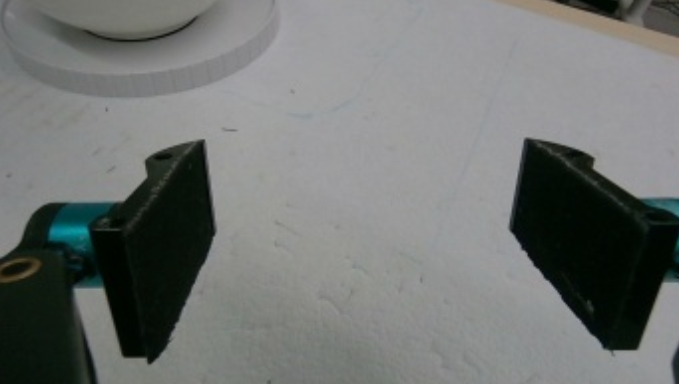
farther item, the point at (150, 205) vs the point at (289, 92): point at (289, 92)
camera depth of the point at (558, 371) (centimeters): 16
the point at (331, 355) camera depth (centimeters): 15
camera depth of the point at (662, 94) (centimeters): 27
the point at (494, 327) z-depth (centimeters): 17
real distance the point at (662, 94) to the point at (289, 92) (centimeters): 23
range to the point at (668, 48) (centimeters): 33
